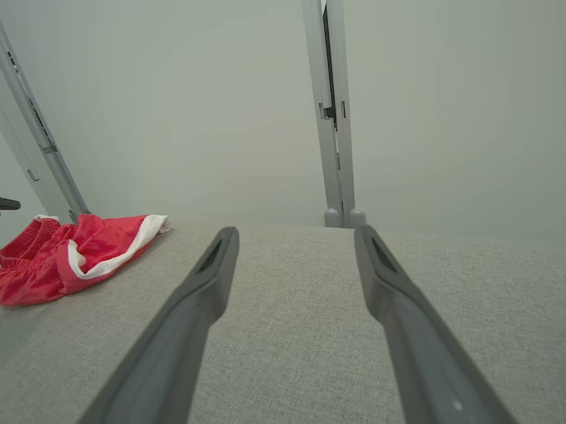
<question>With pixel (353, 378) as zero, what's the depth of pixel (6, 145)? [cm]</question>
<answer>Estimated 57.3 cm.</answer>
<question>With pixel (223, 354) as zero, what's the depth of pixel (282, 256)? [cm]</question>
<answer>Estimated 12.2 cm.</answer>
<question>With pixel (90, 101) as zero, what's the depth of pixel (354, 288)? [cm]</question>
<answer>Estimated -63.0 cm.</answer>
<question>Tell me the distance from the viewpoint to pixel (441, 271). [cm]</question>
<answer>The camera is 29.8 cm from pixel (441, 271).</answer>
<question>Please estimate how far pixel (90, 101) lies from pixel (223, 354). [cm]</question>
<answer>Best guess: 100.2 cm.</answer>
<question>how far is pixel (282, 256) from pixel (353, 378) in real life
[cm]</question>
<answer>17.9 cm</answer>
